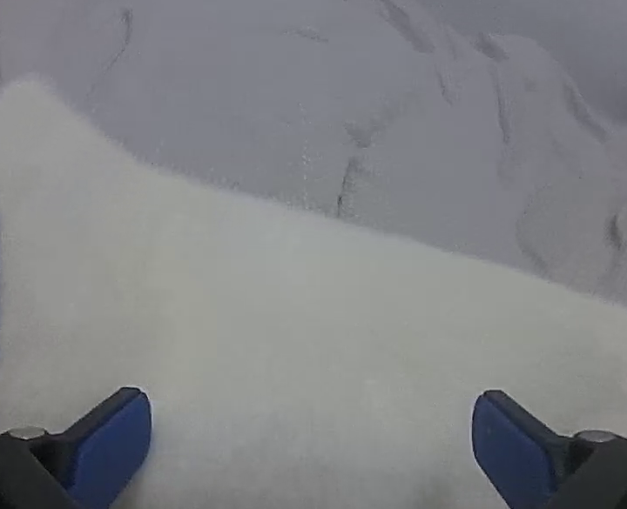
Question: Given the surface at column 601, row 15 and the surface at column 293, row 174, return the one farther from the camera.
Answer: The surface at column 601, row 15

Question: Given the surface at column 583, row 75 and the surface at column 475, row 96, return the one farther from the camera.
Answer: The surface at column 583, row 75

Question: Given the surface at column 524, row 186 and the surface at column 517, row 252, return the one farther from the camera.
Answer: The surface at column 524, row 186

